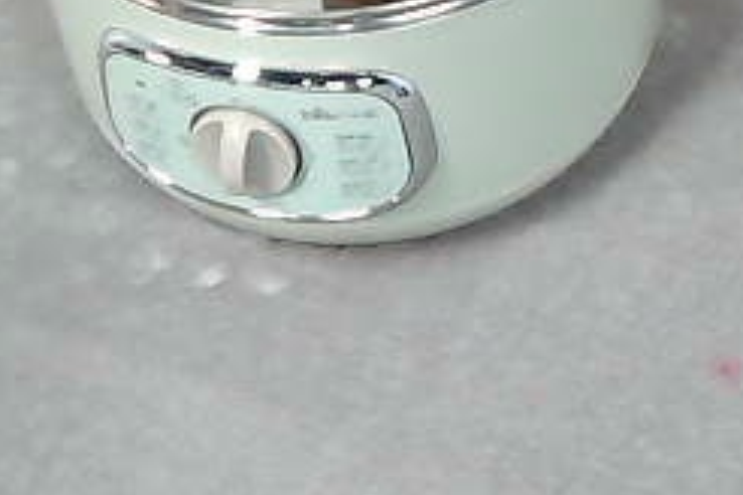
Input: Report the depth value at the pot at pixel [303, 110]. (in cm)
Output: about 44.7 centimetres
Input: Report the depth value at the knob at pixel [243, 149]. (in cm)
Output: about 45.9 centimetres
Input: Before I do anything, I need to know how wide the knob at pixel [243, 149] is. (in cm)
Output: about 3.9 centimetres
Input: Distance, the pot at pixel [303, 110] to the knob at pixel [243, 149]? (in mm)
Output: about 27 millimetres
